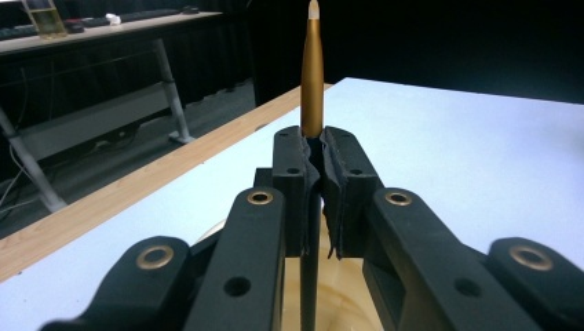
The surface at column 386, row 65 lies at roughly 88.8 cm from the camera.
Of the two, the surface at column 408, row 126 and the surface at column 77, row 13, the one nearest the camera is the surface at column 408, row 126.
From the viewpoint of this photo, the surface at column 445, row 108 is 48.6 cm away.
